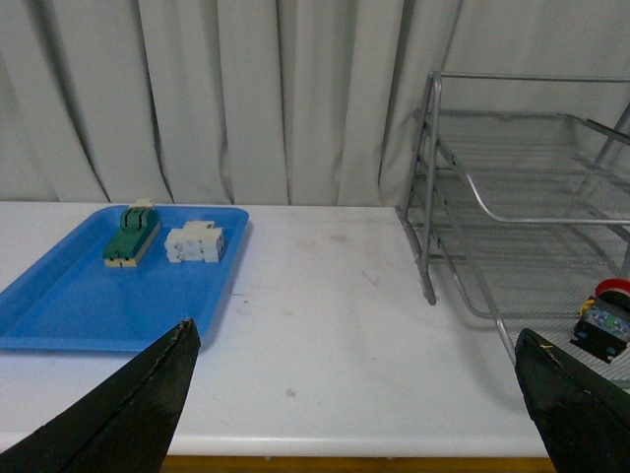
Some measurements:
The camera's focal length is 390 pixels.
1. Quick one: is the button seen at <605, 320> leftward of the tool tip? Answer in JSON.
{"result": false}
